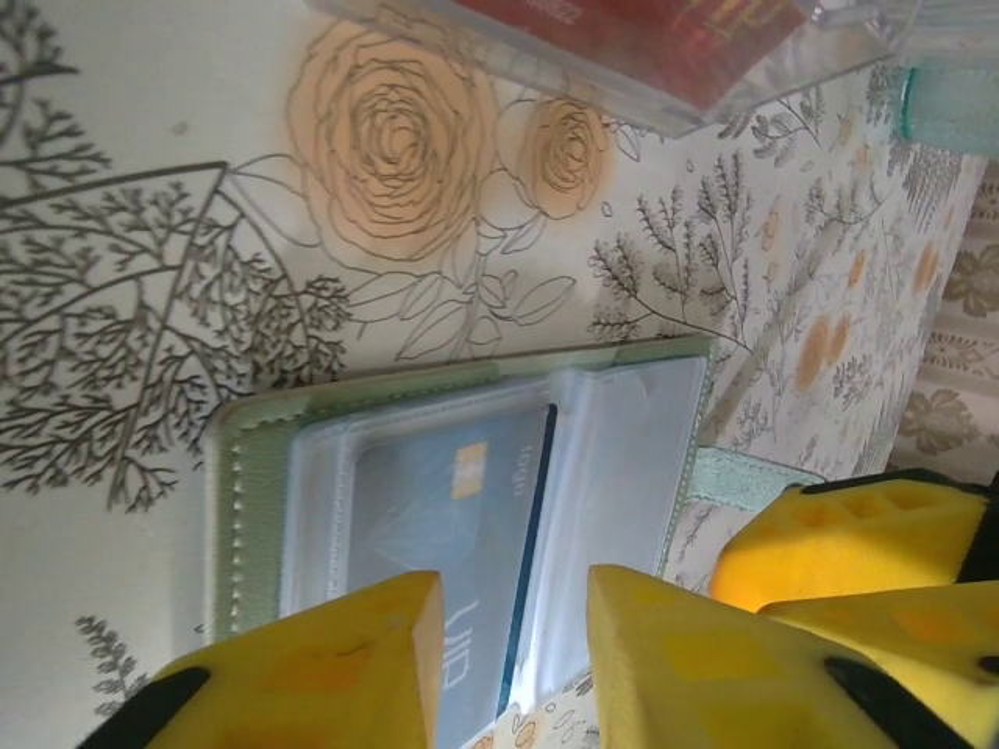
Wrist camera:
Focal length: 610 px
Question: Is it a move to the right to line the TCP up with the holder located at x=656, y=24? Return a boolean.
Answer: true

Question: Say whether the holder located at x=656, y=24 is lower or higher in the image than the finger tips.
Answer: higher

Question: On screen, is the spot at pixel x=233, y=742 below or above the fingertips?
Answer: below

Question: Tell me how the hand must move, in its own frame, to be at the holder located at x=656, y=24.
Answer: 2.4 cm to the right; 8.1 cm up; 5.0 cm forward

